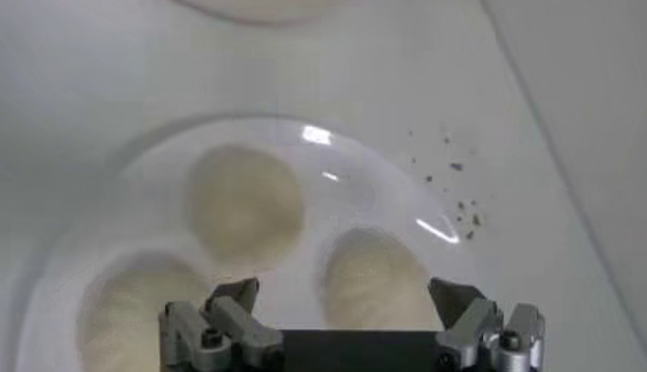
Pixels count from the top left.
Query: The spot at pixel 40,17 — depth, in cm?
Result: 33.6
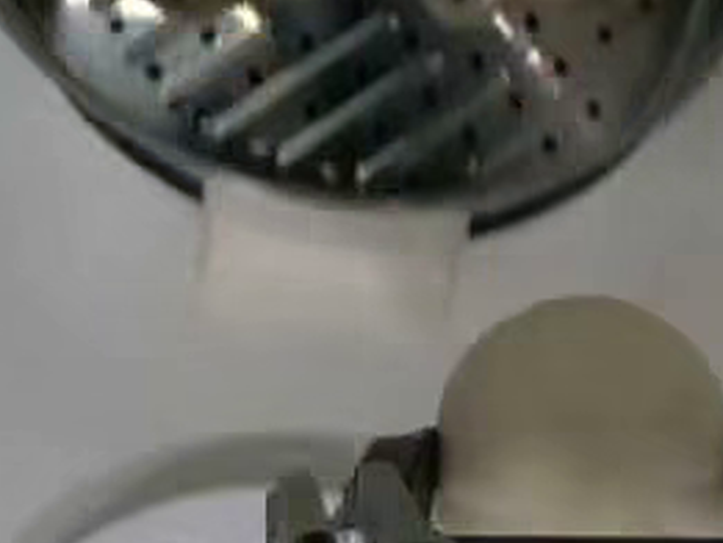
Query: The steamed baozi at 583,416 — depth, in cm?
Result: 21.5
